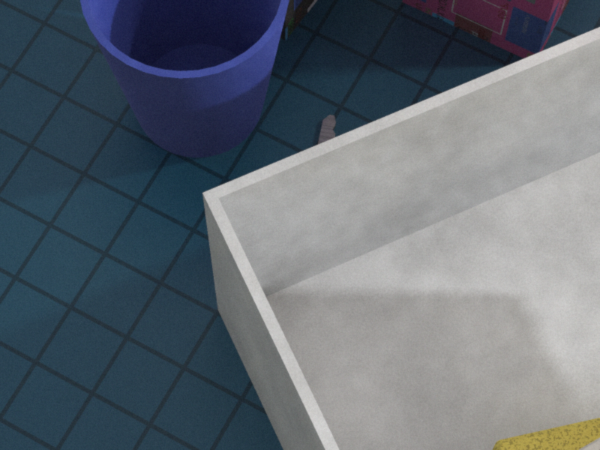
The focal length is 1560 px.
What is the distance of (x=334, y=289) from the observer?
0.64 metres

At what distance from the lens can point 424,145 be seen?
0.57m

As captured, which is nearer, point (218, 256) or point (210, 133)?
point (218, 256)

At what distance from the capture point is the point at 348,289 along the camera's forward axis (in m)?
0.64

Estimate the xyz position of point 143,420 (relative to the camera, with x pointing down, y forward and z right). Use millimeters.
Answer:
(78, 621, -62)

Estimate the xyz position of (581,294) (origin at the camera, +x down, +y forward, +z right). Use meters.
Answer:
(0.028, 0.639, 0.115)

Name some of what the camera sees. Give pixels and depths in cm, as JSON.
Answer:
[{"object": "cup", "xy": [190, 43], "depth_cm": 68.0}]

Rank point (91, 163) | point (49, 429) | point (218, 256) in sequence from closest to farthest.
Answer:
point (218, 256)
point (49, 429)
point (91, 163)

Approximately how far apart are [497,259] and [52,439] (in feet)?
0.64

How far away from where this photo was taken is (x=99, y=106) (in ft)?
2.21

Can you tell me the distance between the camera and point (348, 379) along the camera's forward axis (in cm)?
62.4

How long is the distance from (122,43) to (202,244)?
8.9cm

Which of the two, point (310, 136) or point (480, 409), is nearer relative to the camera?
point (480, 409)

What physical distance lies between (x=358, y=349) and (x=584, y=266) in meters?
0.10

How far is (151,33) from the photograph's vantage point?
661mm

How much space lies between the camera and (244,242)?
574mm

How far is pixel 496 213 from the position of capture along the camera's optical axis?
25.68 inches

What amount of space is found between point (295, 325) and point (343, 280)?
0.091ft
